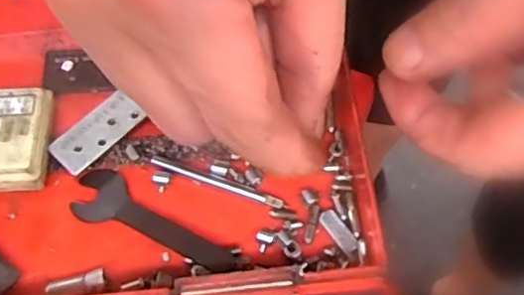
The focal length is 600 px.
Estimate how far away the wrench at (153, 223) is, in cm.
21.9
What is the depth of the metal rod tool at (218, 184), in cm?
22.5
